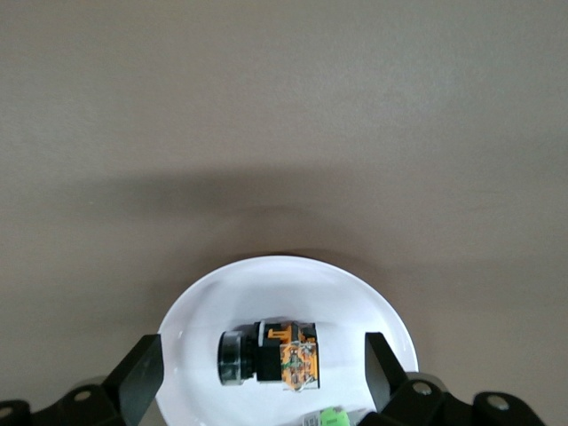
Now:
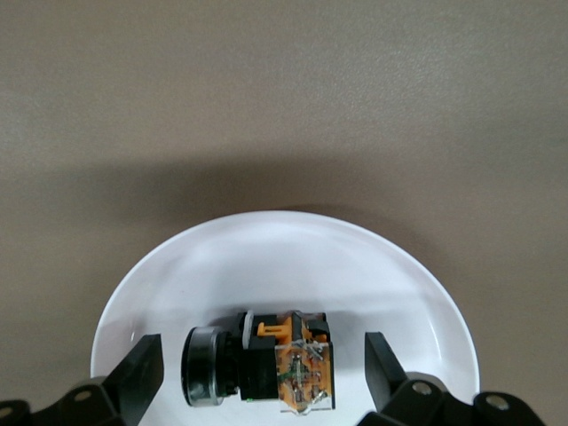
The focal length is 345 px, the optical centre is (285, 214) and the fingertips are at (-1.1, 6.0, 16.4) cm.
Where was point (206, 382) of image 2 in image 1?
[234, 368]
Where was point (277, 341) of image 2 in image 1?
[281, 341]
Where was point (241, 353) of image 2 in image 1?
[257, 349]
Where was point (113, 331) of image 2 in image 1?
[168, 331]
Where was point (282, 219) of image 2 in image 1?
[286, 260]
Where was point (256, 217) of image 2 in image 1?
[269, 259]
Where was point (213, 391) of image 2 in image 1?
[238, 375]
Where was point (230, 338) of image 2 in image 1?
[250, 339]
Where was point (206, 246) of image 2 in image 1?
[233, 276]
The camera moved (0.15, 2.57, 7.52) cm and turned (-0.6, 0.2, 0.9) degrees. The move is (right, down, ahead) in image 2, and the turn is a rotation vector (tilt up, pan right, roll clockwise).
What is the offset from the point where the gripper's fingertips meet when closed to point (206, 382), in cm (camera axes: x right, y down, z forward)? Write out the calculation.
Same point in image 1: (234, 368)
Lens distortion: small
Corrected for the turn = (234, 368) rotated by (0.6, -0.2, -0.9) degrees = (235, 365)
Parallax in x = 235 - 206 = 29 px
Pixels from centre = 235 - 285 = -50 px
Depth = (focal length * move right - pixels from centre * move ahead) / parallax = (345 * 0.15 - (-50) * 7.52) / 29 = (51.75 - (-376)) / 29 = 427.75 / 29 = 14.8 cm
Right of the camera = (x - centre x) * depth / focal length = (206 - 285) * 14.8 / 345 = -3.4 cm
Down from the camera = (y - centre y) * depth / focal length = (382 - 214) * 14.8 / 345 = 7.2 cm
Offset = (right, down, depth) - fingertips = (-3.4, 7.2, 14.8) - (-1.1, 6.0, 16.4) = (-2.3, 1.2, -1.6) cm
Between the fingers? maybe
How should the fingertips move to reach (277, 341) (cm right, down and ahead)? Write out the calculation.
Same point in image 1: (281, 341)
Lens distortion: small
Corrected for the turn = (281, 341) rotated by (0.6, -0.2, -0.9) degrees = (282, 337)
Parallax in x = 282 - 277 = 5 px, too small to triangulate
Depth by eye ≈ 15.6 cm
Right of the camera = (x - centre x) * depth / focal length = (277 - 285) * 15.6 / 345 = -0.4 cm
Down from the camera = (y - centre y) * depth / focal length = (341 - 214) * 15.6 / 345 = 5.7 cm
Offset = (right, down, depth) - fingertips = (-0.4, 5.7, 15.6) - (-1.1, 6.0, 16.4) = (0.7, -0.3, -0.8) cm
Between the fingers? yes
